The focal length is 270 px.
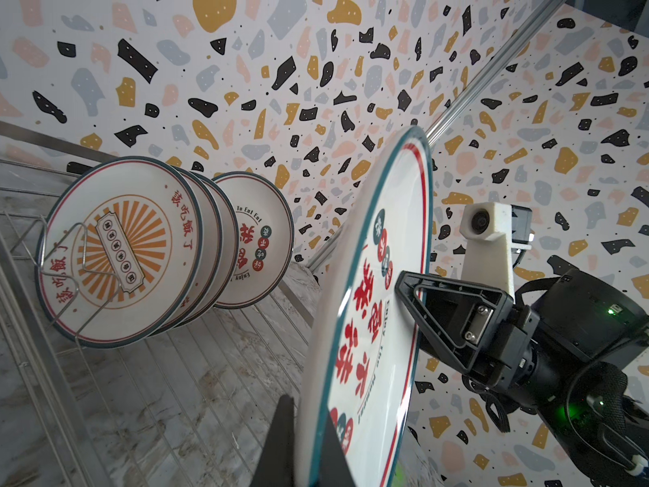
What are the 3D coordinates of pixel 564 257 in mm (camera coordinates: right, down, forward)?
(549, 33, 685)

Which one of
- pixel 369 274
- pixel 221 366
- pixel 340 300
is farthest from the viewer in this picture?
pixel 221 366

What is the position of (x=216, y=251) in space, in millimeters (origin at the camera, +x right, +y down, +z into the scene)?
(-110, 8, 266)

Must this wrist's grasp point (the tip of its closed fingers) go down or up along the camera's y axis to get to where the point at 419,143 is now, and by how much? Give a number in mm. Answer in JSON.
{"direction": "up", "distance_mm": 104}

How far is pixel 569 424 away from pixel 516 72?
0.854 metres

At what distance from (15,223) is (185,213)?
0.754 feet

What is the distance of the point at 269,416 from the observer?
368 millimetres

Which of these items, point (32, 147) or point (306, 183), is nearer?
point (32, 147)

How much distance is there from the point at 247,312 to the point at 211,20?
17.52 inches

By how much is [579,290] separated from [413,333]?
14.6cm

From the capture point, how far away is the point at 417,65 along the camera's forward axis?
68.9 cm

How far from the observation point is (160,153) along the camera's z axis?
18.92 inches

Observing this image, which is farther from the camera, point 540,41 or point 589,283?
point 540,41

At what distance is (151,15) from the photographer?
36.9 cm

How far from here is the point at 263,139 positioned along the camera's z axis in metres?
0.581

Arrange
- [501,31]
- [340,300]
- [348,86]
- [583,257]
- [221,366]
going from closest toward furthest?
1. [340,300]
2. [221,366]
3. [348,86]
4. [583,257]
5. [501,31]

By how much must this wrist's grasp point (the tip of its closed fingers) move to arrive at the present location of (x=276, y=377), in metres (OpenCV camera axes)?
(-0.070, 0.151, 0.343)

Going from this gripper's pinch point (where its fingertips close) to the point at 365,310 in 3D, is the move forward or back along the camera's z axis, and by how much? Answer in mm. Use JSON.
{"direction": "forward", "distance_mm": 59}

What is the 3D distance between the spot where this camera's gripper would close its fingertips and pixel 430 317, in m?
0.150

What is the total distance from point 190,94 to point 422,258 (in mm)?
451

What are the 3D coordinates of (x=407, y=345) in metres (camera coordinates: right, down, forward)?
(0.071, 0.083, 0.241)

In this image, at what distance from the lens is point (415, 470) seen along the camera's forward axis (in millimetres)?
549

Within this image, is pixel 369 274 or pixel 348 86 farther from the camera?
pixel 348 86

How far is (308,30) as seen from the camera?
50.0 centimetres

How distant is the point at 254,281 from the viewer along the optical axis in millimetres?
400

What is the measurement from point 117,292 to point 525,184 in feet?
2.916

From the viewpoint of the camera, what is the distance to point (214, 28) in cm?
41.9
